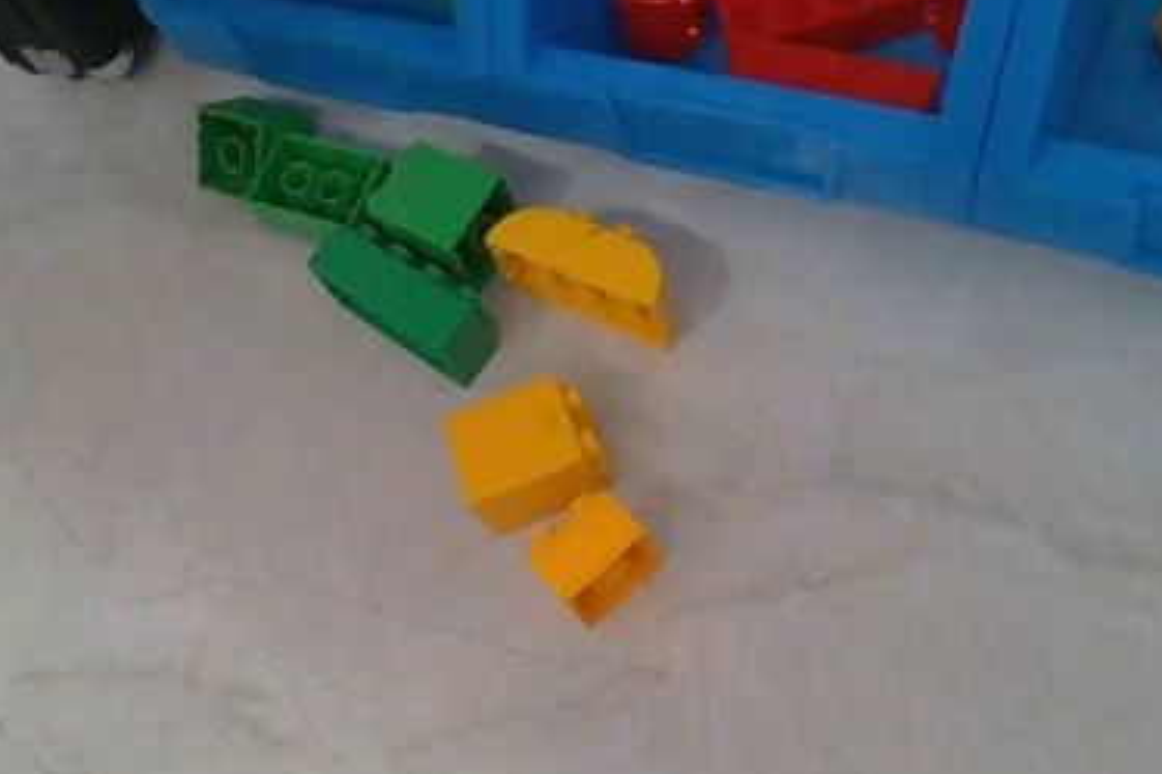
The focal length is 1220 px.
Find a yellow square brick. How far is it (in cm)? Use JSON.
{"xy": [526, 442], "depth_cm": 37.2}
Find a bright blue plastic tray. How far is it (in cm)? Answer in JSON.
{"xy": [1057, 147], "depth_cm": 32.5}
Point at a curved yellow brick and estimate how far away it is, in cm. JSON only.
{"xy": [576, 262], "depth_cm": 38.9}
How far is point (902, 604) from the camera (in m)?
0.352
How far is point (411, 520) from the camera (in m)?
0.411
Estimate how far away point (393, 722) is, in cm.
38.9
